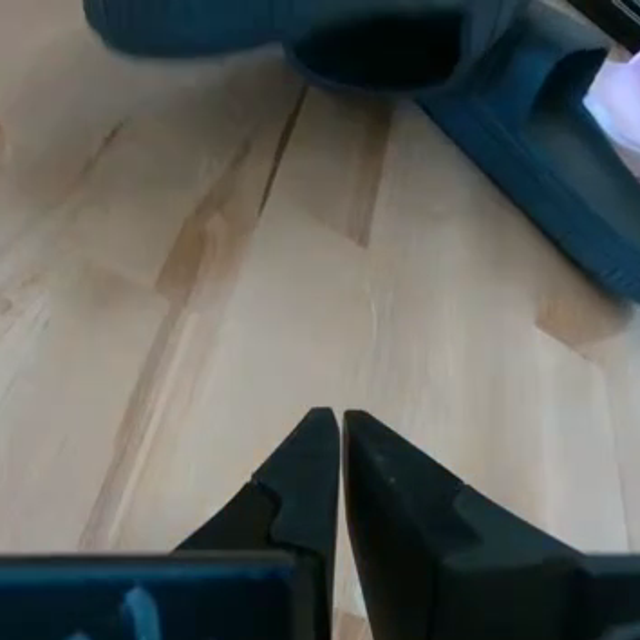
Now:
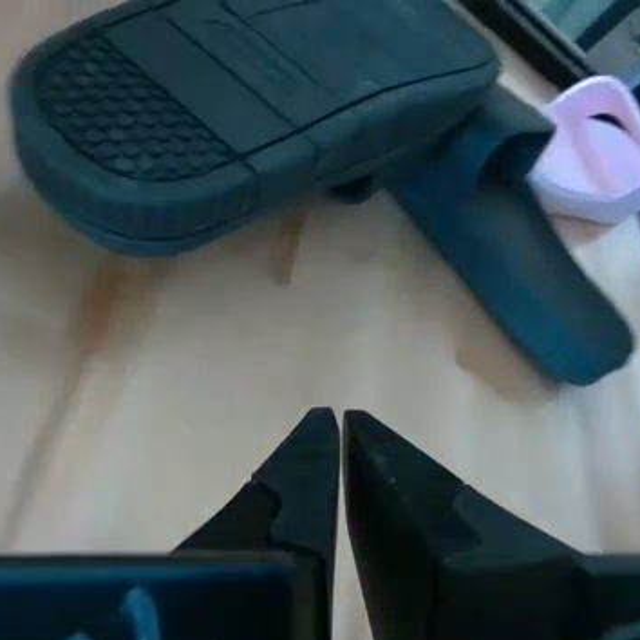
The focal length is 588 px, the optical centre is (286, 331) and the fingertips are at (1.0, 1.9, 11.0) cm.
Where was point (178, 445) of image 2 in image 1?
[268, 400]
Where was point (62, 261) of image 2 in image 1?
[152, 217]
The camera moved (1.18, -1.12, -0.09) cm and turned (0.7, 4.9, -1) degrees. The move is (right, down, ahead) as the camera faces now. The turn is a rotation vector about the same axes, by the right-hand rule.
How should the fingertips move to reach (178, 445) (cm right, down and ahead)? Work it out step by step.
Match in image 1: (268, 400)
Lens distortion: small
Without the rotation = (268, 400) rotated by (-0.7, -4.9, 1) degrees = (216, 407)
Shift in x = 216 - 178 = 38 px
Pixels from centre = 216 - 286 = -70 px
Depth = (focal length * move right - pixels from centre * move ahead) / shift = (588 * 1.18 - (-70) * (-0.09)) / 38 = (693.84 - 6.3) / 38 = 687.54 / 38 = 18.1 cm
Right of the camera = (x - centre x) * depth / focal length = (178 - 286) * 18.1 / 588 = -3.3 cm
Down from the camera = (y - centre y) * depth / focal length = (445 - 331) * 18.1 / 588 = 3.5 cm
Offset = (right, down, depth) - fingertips = (-3.3, 3.5, 18.1) - (1.0, 1.9, 11.0) = (-4.3, 1.6, 7.1) cm
If I closed now, would that point be between the fingertips? no
